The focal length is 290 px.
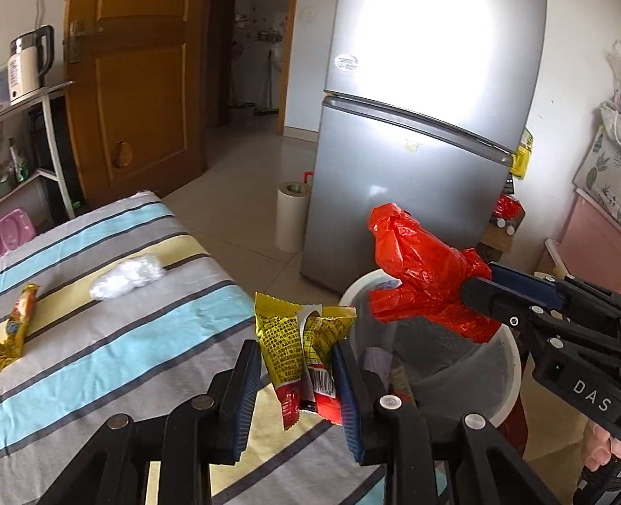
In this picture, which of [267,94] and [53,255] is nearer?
[53,255]

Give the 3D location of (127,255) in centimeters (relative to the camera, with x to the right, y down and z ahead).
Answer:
(-20.0, 0.1, 26.9)

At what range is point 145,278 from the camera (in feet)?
0.75

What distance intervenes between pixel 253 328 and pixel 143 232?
7.84 inches

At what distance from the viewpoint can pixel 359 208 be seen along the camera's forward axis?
74.2 cm

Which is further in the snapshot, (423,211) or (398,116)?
(423,211)

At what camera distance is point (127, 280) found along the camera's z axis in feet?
0.71

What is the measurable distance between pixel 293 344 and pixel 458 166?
0.63 m

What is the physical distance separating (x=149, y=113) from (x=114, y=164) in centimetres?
29.2

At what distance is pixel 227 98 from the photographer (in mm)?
2605

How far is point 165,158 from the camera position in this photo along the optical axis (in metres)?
1.28

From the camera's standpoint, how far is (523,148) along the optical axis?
2.572 feet

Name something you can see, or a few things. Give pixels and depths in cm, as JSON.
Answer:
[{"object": "silver fridge", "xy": [418, 143], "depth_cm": 58.7}, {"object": "yellow snack wrapper", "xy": [301, 344], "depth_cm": 10.7}]

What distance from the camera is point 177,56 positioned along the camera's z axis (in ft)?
3.43

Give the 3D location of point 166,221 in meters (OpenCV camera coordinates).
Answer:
(-0.183, -0.043, 0.331)

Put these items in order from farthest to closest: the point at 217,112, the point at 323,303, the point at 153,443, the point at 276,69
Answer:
1. the point at 276,69
2. the point at 217,112
3. the point at 323,303
4. the point at 153,443

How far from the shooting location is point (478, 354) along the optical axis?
0.33 meters

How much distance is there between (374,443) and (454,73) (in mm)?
665
